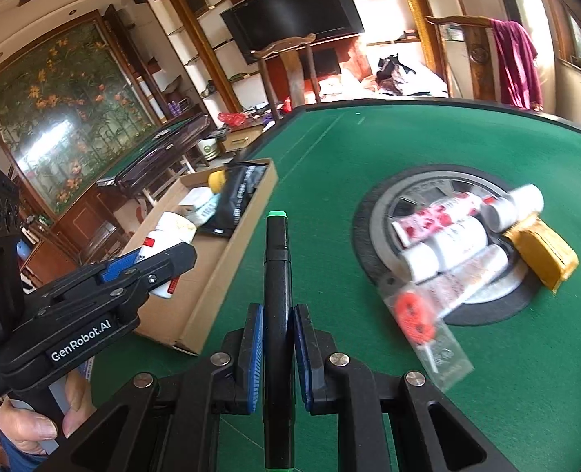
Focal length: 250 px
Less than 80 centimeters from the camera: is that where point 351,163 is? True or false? true
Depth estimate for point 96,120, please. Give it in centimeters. Around 201.9 centimeters.
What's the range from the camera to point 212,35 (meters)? It's about 1.962 meters away.
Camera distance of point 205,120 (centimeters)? I'd estimate 165.1 centimeters.
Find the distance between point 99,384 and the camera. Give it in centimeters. About 21.3 centimeters.
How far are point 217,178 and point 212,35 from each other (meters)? roughly 2.694 meters
